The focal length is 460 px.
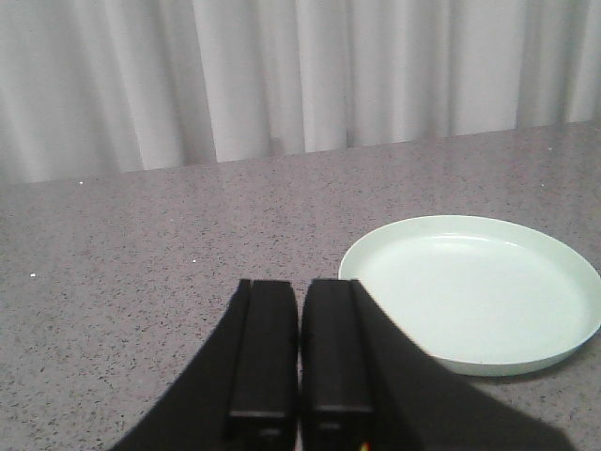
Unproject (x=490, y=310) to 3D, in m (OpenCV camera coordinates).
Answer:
(0.137, 0.076, 0.335)

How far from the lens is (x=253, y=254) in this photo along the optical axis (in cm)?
44.5

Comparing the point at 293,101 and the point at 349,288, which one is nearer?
the point at 349,288

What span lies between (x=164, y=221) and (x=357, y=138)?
328 mm

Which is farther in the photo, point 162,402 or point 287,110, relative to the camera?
point 287,110

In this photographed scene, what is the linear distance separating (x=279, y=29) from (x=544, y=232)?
0.421 m

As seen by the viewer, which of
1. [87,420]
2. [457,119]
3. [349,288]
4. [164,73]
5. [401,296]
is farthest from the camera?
[457,119]

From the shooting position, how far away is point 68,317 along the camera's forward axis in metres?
0.382

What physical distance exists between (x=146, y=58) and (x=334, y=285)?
1.999 ft

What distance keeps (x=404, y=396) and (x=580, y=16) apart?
74.0 centimetres

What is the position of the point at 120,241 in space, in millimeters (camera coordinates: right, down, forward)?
(-193, 40, 495)

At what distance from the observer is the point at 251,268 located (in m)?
0.422

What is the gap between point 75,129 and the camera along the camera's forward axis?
68.0 cm

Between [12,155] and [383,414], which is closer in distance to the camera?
[383,414]

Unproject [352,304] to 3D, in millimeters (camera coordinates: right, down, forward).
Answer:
(11, 22, 103)

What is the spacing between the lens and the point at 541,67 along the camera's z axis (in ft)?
2.251

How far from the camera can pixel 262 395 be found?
7.4 centimetres

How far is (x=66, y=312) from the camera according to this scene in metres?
0.388

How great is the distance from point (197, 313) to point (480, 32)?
538 millimetres

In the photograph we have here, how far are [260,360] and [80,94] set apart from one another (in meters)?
0.683

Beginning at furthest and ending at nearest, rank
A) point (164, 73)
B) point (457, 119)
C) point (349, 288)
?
point (457, 119) > point (164, 73) > point (349, 288)

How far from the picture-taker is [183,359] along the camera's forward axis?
32.4 centimetres

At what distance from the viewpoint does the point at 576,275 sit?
34.5 cm
